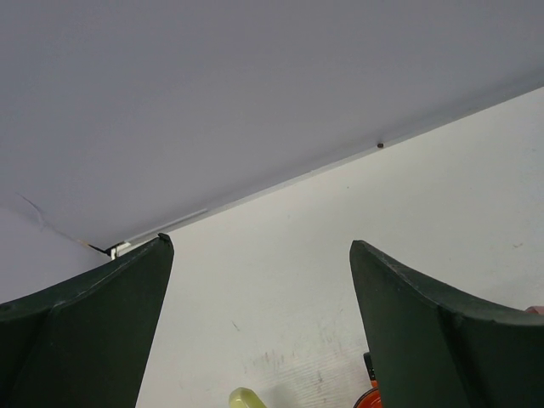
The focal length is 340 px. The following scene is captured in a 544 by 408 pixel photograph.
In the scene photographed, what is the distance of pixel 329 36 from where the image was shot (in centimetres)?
35.6

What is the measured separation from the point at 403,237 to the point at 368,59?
233 mm

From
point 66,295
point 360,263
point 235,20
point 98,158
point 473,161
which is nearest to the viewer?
point 66,295

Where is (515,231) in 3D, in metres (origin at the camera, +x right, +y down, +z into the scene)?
(0.307, 0.030, 0.413)

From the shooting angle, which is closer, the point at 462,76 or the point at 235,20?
the point at 235,20

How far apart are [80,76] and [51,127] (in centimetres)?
8.0

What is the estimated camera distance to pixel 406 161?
0.503m

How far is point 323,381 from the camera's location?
1.329 feet

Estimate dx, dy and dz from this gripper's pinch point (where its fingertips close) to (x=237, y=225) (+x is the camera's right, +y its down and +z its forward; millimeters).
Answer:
(-48, 12, 397)

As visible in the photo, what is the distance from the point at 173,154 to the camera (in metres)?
0.453

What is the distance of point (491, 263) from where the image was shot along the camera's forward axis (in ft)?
1.329

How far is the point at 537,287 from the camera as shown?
1.246ft

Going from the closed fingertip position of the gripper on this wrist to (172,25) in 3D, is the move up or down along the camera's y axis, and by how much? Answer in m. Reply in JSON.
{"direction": "up", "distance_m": 0.187}

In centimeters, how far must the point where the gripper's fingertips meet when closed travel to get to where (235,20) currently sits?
26.1

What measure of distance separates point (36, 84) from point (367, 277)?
14.33 inches

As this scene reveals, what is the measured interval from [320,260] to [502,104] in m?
0.363

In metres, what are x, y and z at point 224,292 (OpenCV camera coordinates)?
(-0.068, 0.127, 0.499)

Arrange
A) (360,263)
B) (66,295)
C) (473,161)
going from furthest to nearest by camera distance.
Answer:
(473,161) → (360,263) → (66,295)

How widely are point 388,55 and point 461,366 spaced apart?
1.338 ft

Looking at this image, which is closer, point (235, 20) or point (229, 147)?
point (235, 20)

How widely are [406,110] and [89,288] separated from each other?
1.638ft

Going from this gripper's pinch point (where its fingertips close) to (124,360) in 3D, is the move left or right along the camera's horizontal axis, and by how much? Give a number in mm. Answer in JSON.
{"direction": "left", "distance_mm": 41}

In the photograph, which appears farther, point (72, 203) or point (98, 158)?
point (72, 203)

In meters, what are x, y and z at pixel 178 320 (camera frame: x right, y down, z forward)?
(-0.138, 0.169, 0.503)

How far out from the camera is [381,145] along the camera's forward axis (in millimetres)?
540

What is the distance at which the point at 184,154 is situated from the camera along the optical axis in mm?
458

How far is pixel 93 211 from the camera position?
517 millimetres
